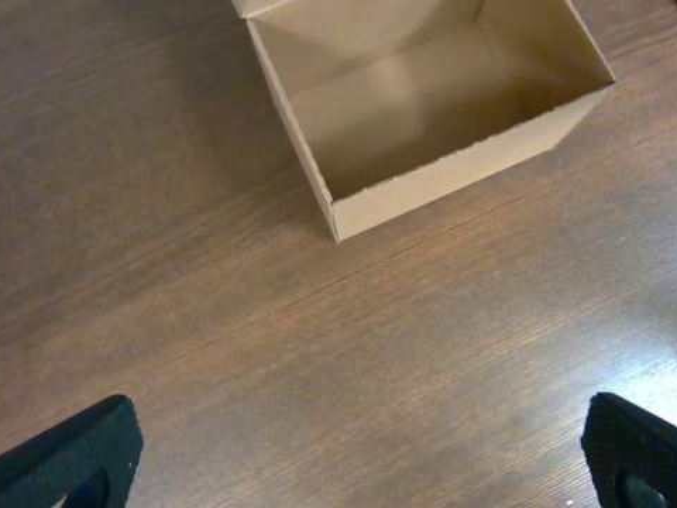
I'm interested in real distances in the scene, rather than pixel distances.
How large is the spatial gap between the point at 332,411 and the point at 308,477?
50 mm

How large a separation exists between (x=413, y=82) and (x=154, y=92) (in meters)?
0.22

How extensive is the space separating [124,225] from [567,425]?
1.229 feet

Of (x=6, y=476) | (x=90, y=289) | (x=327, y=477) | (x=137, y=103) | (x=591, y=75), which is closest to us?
(x=6, y=476)

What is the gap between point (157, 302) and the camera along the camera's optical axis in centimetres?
36.1

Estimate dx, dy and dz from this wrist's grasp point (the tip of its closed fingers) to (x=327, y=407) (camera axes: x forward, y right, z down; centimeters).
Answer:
(24.7, -1.3, 8.0)

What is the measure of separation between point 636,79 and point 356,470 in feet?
1.28

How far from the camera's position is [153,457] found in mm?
343

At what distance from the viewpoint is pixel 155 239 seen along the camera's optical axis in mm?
369

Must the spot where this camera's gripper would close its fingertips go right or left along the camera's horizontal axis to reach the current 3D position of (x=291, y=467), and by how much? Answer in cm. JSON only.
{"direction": "left", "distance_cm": 3.9}

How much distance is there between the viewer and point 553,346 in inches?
13.38

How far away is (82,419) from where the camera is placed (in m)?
0.08

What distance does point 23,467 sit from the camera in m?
0.07

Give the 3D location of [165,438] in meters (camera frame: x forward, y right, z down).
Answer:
(0.344, -0.127, 0.136)

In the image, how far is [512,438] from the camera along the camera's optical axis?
0.33 meters

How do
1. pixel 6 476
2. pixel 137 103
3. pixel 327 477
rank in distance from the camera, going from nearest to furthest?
1. pixel 6 476
2. pixel 327 477
3. pixel 137 103

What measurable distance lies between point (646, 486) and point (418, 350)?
0.889 ft

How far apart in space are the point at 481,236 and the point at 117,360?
295mm

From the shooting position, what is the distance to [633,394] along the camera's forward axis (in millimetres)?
331

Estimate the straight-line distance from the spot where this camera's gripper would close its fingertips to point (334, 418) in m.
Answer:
0.26

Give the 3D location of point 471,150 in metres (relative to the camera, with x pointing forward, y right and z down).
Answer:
(0.266, 0.079, -0.061)

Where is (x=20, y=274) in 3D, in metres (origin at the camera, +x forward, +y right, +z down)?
(0.370, -0.247, 0.016)

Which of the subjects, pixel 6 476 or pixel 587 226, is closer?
pixel 6 476

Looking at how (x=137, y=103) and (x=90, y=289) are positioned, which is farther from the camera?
(x=137, y=103)

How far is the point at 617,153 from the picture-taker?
0.36 meters

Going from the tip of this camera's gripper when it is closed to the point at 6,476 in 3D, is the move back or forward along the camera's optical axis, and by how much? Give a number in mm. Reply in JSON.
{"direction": "back", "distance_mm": 30}

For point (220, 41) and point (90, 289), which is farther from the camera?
point (220, 41)
